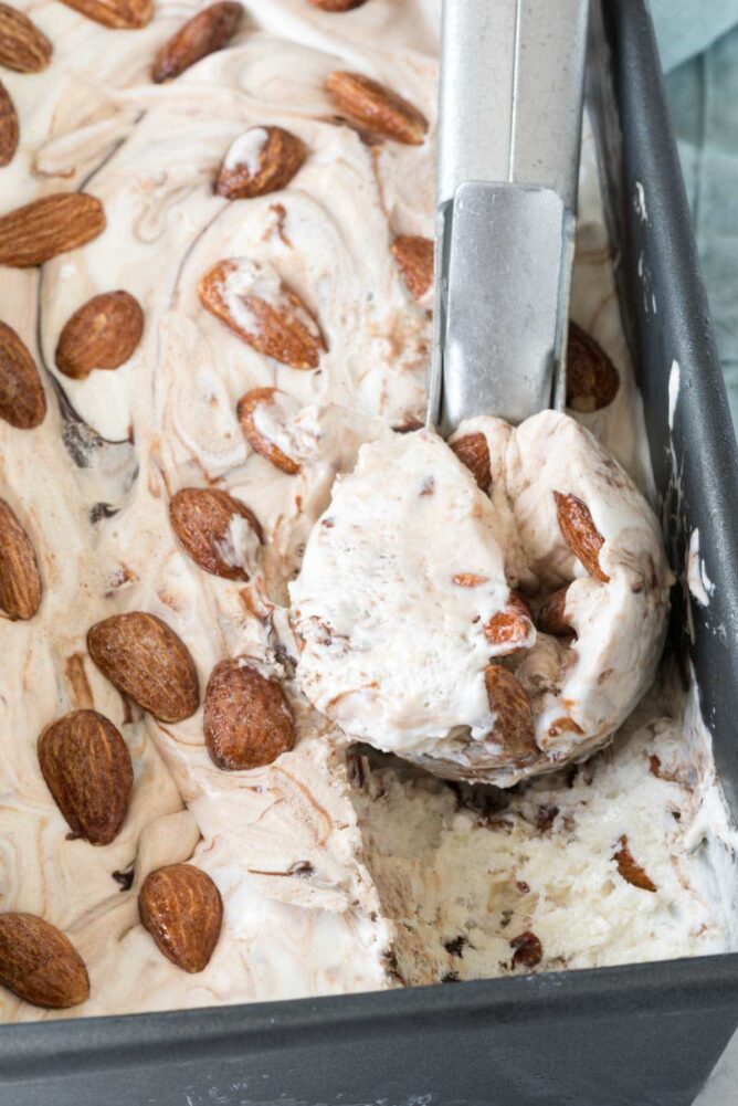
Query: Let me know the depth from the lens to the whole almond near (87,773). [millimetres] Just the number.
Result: 335
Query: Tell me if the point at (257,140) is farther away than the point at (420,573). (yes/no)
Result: Yes.
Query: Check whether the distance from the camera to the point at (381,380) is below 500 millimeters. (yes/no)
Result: Yes.
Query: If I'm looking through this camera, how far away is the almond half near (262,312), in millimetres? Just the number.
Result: 374
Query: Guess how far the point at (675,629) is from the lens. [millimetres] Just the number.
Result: 346
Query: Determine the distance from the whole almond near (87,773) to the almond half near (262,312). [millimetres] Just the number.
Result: 87
